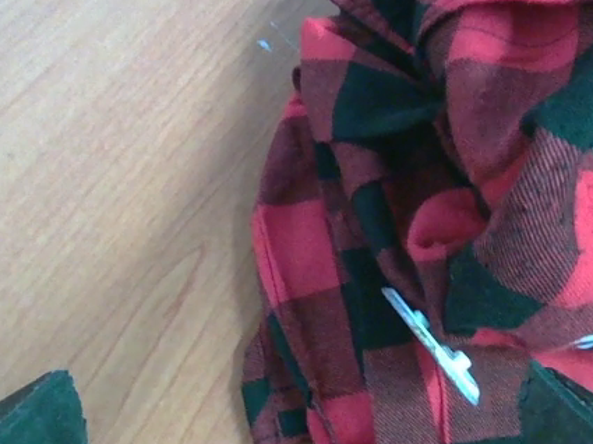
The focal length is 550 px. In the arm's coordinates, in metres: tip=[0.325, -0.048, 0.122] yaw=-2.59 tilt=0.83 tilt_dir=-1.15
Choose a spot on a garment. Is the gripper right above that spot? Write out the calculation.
Garment: pixel (508, 138)
Where the gripper would land: (255, 417)
Error right in the picture ≈ 0.052 m
Error up in the picture ≈ 0.062 m
Picture right, in the arm's axes = (cos(yaw), sin(yaw)) = (cos(-2.59), sin(-2.59)) = (-0.852, -0.524)
Picture up, in the arm's axes = (-sin(yaw), cos(yaw)) = (0.524, -0.852)
Move = error right × picture right + error up × picture up = 0.052 × (-0.852, -0.524) + 0.062 × (0.524, -0.852) = (-0.012, -0.080) m
Goal = tip + move = (0.325, -0.048) + (-0.012, -0.080) = (0.313, -0.128) m
Distance to move = √((-0.012)² + (-0.080)²) = 0.081 m
Lined up (within 0.02 m)? 0.081 ≥ 0.02, so no
